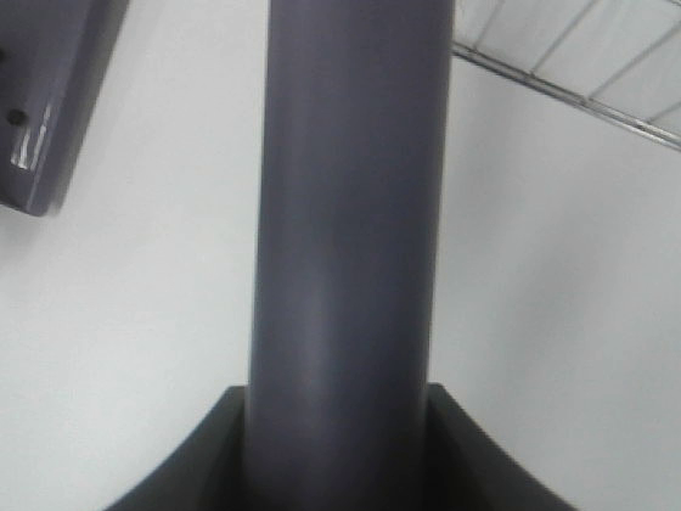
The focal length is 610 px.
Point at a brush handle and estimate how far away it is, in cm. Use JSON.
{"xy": [348, 245], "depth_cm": 9.3}
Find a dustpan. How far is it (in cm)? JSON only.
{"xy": [46, 110], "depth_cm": 35.2}
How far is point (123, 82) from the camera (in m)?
0.374
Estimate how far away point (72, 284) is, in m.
0.375
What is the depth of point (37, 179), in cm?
35.6
